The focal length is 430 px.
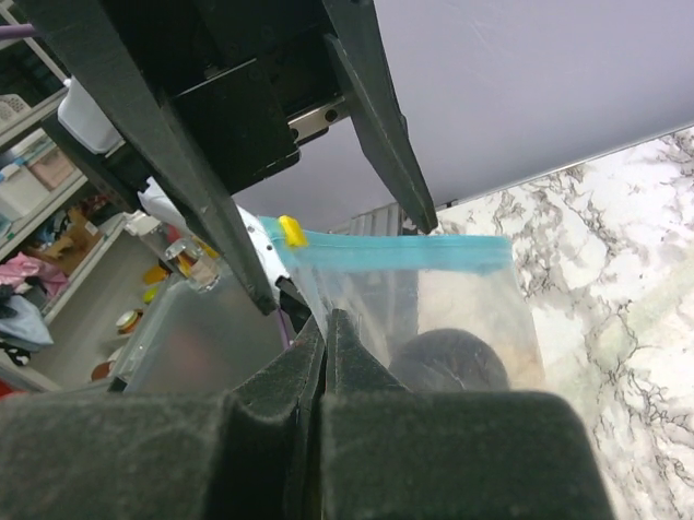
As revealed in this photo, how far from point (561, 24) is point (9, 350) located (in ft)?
6.85

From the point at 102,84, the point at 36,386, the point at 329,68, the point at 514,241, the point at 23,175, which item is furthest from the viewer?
the point at 23,175

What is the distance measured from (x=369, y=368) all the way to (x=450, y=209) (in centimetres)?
59.1

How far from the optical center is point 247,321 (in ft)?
2.30

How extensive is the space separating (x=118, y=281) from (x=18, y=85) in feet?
3.67

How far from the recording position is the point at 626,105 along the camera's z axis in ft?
1.89

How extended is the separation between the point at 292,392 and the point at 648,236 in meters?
0.50

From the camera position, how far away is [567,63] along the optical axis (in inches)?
21.78

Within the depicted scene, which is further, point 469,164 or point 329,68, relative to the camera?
point 469,164

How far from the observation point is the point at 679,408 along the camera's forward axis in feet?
1.08

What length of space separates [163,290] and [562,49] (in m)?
0.86

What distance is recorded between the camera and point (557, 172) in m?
0.59

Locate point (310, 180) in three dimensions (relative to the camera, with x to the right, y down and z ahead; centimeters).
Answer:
(-6.1, -13.4, 73.0)

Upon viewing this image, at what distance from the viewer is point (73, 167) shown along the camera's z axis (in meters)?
2.22

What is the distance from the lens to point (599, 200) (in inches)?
20.36

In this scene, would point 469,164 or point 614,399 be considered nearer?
point 614,399

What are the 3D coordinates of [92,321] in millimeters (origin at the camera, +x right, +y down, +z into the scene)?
(-1400, 340, 2344)

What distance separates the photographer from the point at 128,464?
3.1cm

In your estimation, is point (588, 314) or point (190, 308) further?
point (190, 308)

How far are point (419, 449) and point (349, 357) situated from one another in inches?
2.64

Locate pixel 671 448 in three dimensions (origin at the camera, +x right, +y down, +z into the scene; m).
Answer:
(0.242, 0.140, 0.314)

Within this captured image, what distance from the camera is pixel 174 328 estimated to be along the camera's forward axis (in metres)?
0.81

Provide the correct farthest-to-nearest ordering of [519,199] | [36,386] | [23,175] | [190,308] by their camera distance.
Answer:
1. [23,175]
2. [36,386]
3. [190,308]
4. [519,199]
